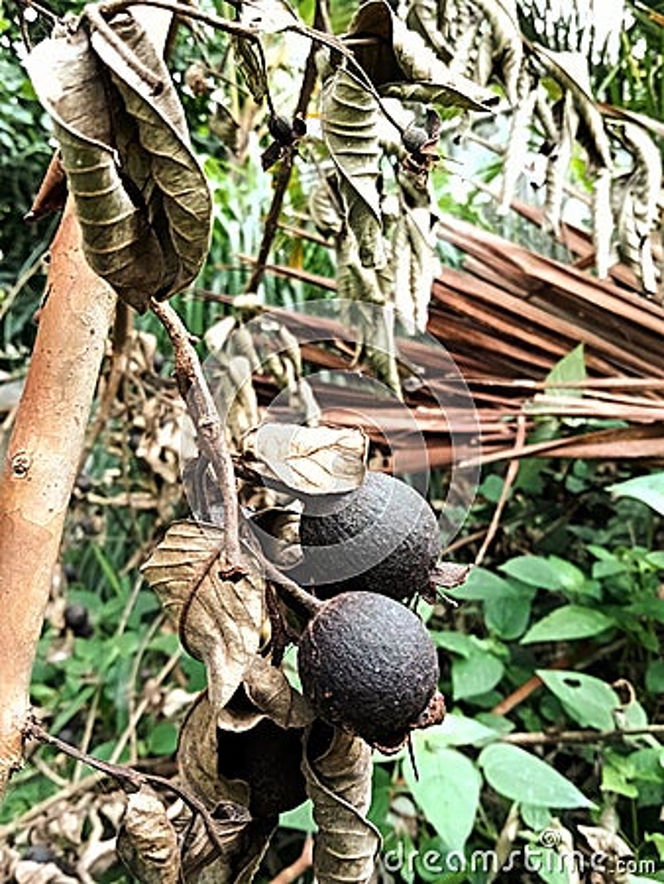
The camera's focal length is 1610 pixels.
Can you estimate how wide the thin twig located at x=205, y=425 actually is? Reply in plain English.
Probably around 0.7 cm.
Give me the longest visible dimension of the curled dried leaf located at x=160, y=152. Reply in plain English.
7.4 cm.
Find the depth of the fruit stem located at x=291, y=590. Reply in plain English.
49.2 cm.
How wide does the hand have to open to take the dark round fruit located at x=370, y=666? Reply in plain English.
About 4.6 cm, judging by the image.
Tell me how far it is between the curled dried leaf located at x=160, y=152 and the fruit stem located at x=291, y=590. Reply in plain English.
Looks like 14.2 cm.
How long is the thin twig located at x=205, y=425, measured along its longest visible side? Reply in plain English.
Best guess, 8.2 cm.
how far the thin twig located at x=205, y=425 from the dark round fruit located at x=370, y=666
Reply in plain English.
Straight line: 8.6 cm.
